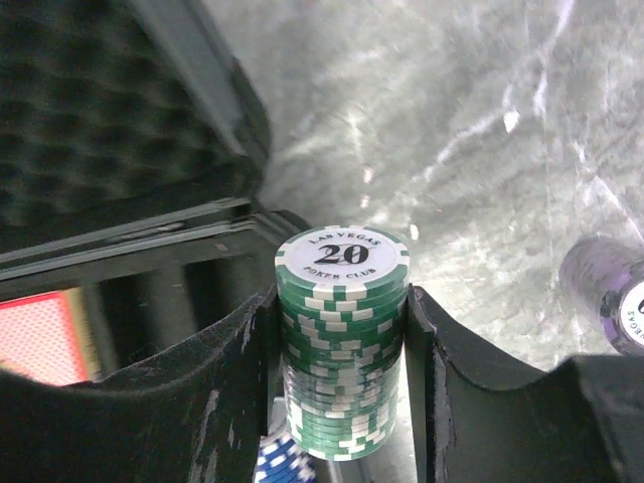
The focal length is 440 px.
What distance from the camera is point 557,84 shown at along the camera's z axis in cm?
20.2

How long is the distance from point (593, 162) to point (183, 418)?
215 mm

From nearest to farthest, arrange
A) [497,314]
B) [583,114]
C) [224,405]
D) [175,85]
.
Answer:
[224,405] → [175,85] → [583,114] → [497,314]

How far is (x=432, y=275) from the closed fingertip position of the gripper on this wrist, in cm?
9.9

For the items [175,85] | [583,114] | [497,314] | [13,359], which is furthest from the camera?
[13,359]

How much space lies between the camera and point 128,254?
0.744 ft

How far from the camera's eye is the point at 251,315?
4.39 inches

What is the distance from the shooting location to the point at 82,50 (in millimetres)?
171

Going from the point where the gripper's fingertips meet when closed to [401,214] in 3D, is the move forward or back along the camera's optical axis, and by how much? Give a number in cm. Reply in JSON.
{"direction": "forward", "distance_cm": 8.5}

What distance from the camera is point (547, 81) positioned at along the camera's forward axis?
20.4 cm

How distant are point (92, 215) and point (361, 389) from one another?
17.1cm

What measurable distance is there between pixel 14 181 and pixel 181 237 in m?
0.087

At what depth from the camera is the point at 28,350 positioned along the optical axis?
24.3 cm

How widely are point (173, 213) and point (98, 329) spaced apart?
0.080 meters

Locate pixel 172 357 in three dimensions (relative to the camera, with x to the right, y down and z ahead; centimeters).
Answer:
(-2.9, 2.2, 8.7)

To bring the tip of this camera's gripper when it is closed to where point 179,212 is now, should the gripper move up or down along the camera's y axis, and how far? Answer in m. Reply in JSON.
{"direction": "up", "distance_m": 0.031}

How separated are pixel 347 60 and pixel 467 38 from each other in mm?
63

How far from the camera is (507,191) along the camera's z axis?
0.708 feet

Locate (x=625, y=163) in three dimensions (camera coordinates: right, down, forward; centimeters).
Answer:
(14.7, -3.8, 19.8)

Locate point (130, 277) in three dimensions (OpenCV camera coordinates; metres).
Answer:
(-0.103, 0.019, 0.245)

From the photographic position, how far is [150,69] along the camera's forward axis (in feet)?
0.572

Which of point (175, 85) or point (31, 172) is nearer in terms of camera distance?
point (175, 85)

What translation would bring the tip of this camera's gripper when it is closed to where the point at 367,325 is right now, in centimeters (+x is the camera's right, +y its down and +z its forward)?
(0.4, 0.5, -3.0)

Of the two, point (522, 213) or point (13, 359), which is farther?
point (13, 359)

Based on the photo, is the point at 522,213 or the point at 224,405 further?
the point at 522,213

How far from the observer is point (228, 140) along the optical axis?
0.173 meters

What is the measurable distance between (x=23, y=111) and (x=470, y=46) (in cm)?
20.5
